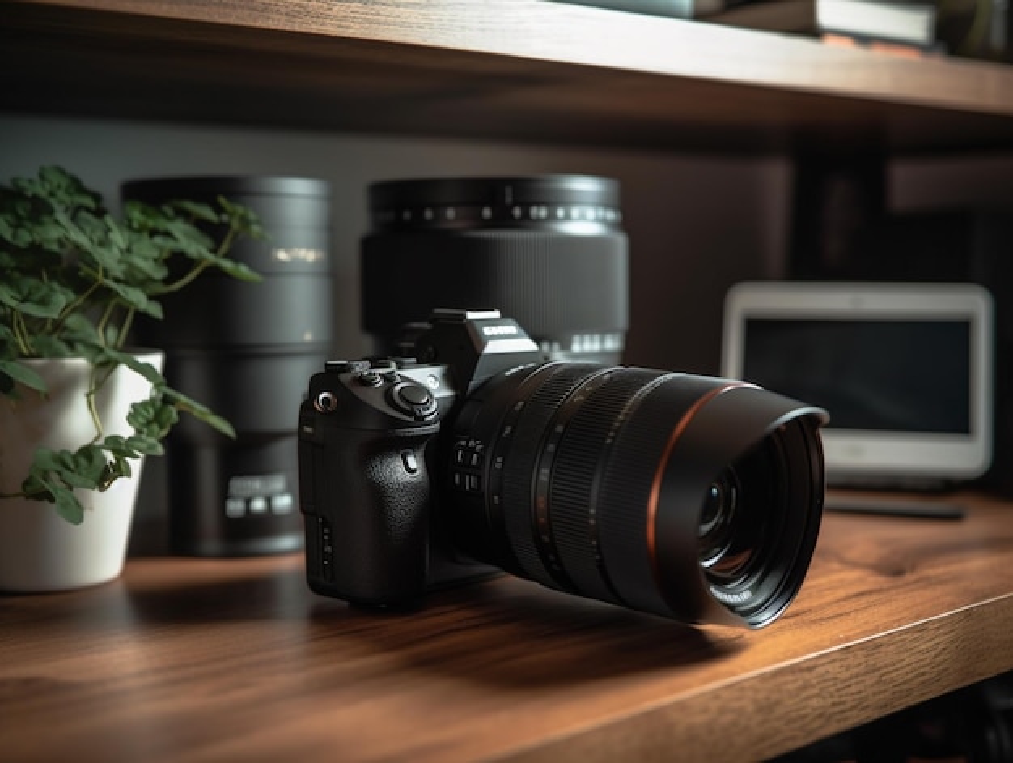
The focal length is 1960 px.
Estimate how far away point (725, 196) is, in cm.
111.6
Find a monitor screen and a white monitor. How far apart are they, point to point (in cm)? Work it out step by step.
Monitor screen: at (868, 370), depth ≈ 95.2 cm
White monitor: at (874, 373), depth ≈ 95.1 cm
Gap in the image plane ≈ 0.3 cm
Depth gap = 95.2 - 95.1 = 0.1 cm
Distance = sqrt(gap in the image plane^2 + depth gap^2) = sqrt(0.3^2 + 0.1^2) = 0.3 cm
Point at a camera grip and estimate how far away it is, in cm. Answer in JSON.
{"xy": [368, 515], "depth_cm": 70.9}
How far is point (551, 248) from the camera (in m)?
0.811
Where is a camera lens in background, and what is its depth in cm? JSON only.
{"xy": [245, 365], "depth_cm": 79.9}
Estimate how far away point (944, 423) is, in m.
0.937
